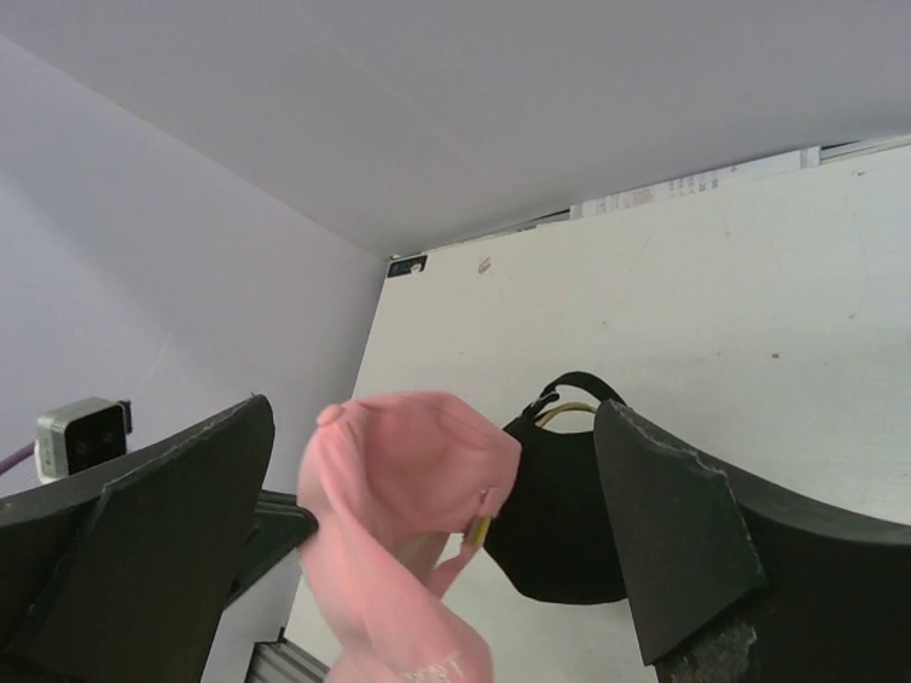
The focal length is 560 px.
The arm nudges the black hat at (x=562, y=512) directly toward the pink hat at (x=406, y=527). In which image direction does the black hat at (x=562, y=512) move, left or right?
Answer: left
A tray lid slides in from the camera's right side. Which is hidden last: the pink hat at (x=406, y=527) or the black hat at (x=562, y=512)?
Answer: the pink hat
